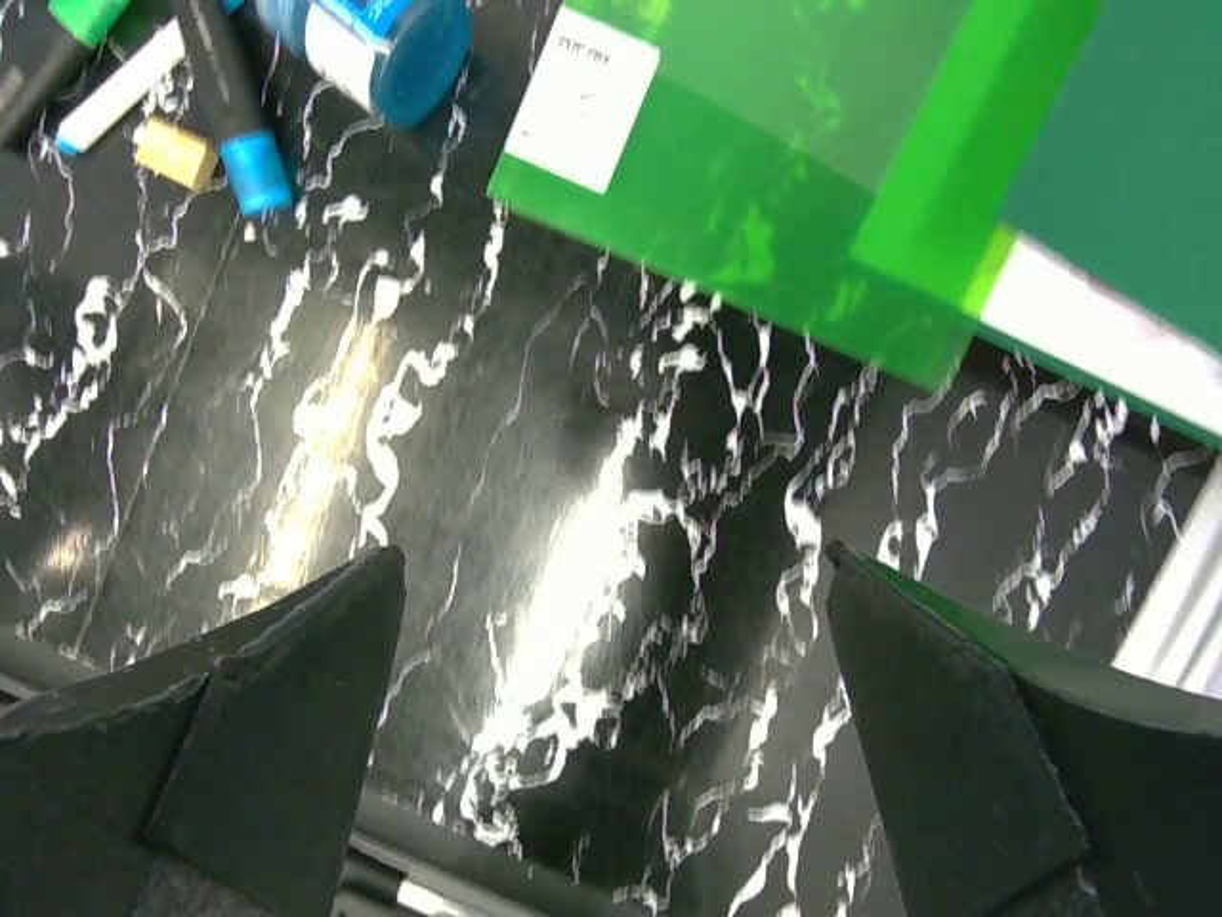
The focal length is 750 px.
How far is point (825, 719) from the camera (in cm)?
39.6
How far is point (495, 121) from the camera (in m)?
0.377
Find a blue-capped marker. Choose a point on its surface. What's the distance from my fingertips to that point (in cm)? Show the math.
Where the fingertips would meet: at (609, 564), depth ≈ 14.9 cm
Blue-capped marker: at (226, 94), depth ≈ 36.3 cm
Forward = object depth - fingertip depth = 36.3 - 14.9 = 21.4 cm
Right of the fingertips ≈ -19.1 cm
Down from the fingertips ≈ -20.2 cm
Straight-line distance = √(forward² + right² + down²) = √(21.4² + (-19.1)² + (-20.2)²) = 35.1 cm
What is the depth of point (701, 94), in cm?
36.9
